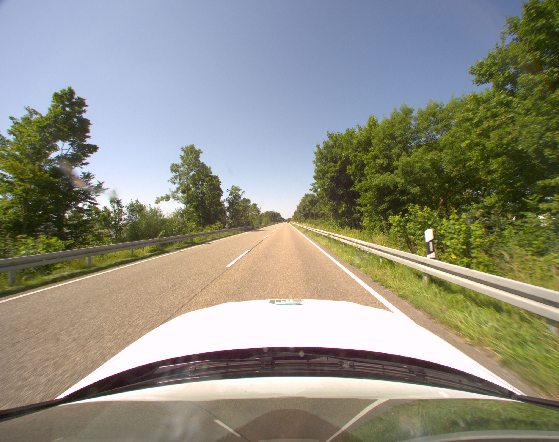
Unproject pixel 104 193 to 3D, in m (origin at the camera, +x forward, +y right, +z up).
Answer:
(17.89, -15.35, 2.23)

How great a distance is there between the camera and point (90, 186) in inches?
640

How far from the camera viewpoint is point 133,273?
6.59m

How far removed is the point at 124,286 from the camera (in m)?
5.15

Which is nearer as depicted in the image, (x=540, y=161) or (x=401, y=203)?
(x=540, y=161)

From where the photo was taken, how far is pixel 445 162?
11606 millimetres

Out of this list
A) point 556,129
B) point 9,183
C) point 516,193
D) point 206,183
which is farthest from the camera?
point 206,183

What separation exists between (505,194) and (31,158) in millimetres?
24946

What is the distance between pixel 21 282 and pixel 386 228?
499 inches

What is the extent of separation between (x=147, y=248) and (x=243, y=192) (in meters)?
38.1

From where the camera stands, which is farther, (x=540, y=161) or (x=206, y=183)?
(x=206, y=183)

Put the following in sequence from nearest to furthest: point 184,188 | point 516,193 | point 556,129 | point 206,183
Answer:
point 556,129
point 516,193
point 184,188
point 206,183

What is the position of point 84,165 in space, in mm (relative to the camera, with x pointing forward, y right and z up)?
(16028, -15250, 4107)

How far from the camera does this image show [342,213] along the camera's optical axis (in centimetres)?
2645

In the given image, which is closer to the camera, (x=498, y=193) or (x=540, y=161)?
(x=540, y=161)

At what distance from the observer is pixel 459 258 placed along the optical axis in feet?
19.1

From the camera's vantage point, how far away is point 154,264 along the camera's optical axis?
8013mm

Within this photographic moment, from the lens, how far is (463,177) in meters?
12.7

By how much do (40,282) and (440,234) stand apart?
39.1 ft

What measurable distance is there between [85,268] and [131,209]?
19.7 metres

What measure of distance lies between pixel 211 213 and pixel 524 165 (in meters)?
38.2

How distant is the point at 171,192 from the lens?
3436 centimetres

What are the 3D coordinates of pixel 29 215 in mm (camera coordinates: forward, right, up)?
(12130, -14702, 239)
